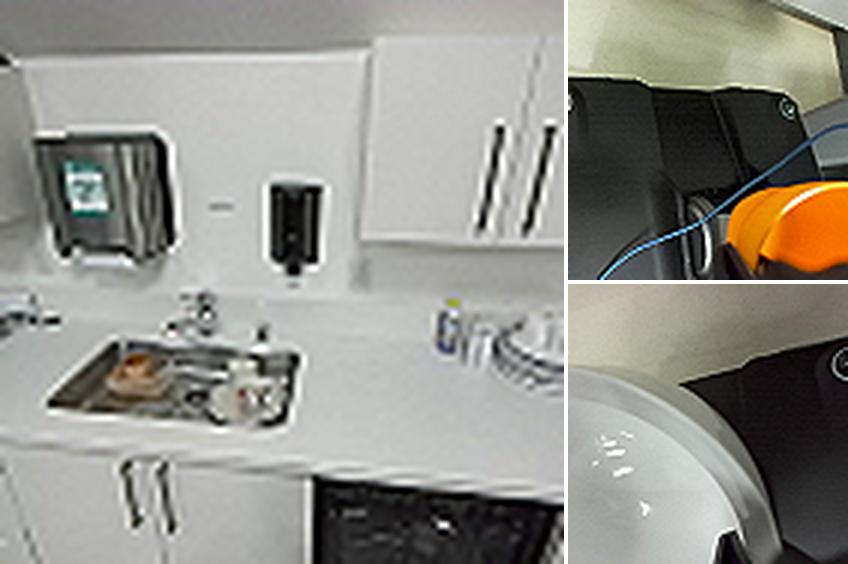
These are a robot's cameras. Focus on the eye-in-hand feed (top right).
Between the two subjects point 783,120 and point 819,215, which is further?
point 783,120

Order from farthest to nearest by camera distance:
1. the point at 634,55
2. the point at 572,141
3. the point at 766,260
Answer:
the point at 634,55, the point at 572,141, the point at 766,260

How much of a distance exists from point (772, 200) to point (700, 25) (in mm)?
971

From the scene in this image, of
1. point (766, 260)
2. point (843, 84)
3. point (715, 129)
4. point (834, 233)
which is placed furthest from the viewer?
point (843, 84)

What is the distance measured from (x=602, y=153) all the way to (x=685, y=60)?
1.962ft

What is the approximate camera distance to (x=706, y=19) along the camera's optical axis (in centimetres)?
102.2

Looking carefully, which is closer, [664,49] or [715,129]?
[715,129]

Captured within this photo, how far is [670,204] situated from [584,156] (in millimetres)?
156

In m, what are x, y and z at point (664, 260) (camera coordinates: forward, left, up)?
(0.403, 0.065, -0.182)

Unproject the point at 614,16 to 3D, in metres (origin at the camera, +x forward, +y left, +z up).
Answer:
(0.839, 0.298, 0.393)

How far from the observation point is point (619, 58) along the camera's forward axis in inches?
32.19

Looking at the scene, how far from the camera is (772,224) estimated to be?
0.134m

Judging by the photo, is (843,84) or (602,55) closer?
(602,55)

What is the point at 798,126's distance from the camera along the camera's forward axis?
0.716m

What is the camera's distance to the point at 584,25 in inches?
30.74

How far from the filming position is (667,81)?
88.5 cm

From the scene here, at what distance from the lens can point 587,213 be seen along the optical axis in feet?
1.278

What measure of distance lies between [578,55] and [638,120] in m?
0.429

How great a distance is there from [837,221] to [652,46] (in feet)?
2.760

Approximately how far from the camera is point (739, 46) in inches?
42.42

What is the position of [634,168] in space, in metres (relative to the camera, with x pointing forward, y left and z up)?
(0.441, 0.121, -0.047)

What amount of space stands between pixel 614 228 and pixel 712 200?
0.172m

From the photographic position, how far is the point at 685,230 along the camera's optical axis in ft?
1.291
